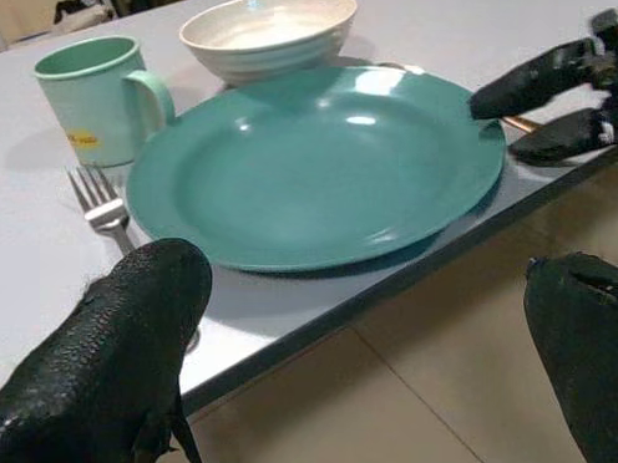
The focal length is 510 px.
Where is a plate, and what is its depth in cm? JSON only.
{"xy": [309, 169], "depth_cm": 35.1}
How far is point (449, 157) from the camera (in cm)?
32.2
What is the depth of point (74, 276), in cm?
30.7
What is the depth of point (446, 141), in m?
0.332
